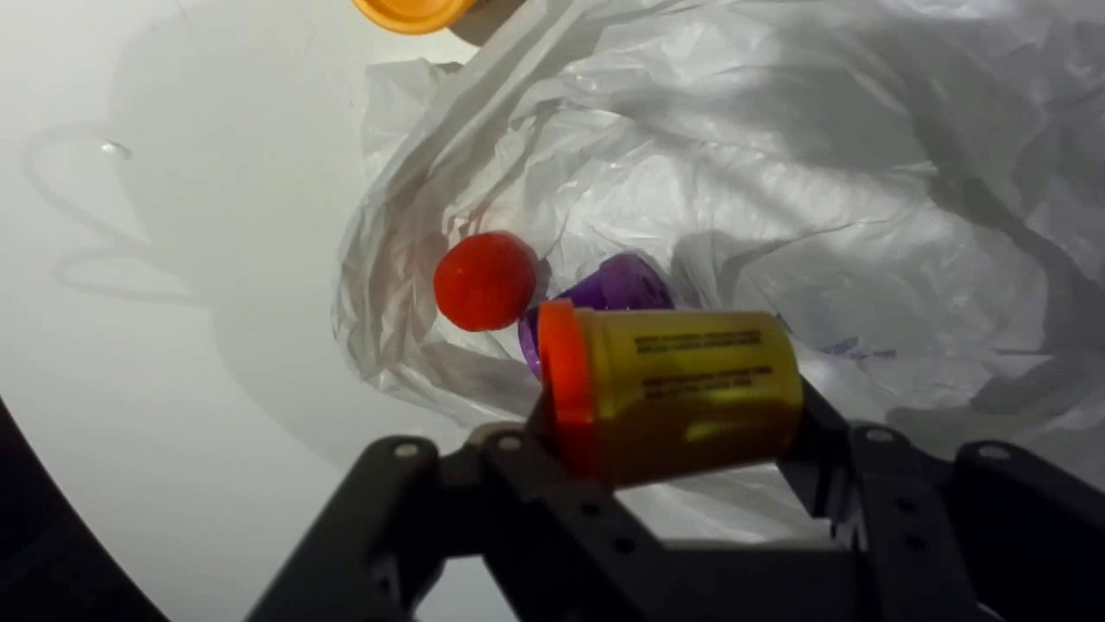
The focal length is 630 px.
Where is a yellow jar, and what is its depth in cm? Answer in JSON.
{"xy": [691, 389], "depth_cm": 13.9}
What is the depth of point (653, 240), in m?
0.278
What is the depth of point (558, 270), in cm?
29.4
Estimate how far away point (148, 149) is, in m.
0.325
